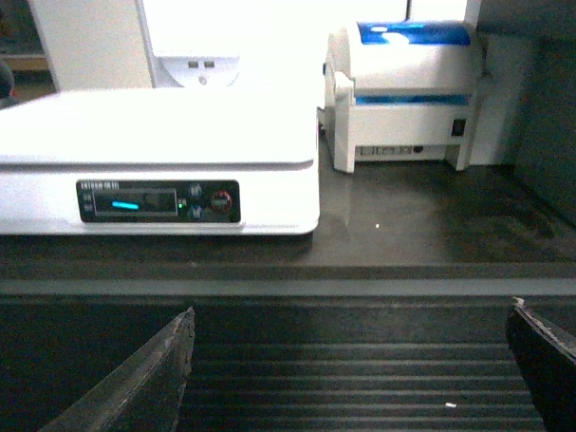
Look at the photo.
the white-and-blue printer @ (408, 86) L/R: Right
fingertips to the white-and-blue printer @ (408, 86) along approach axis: 389 millimeters
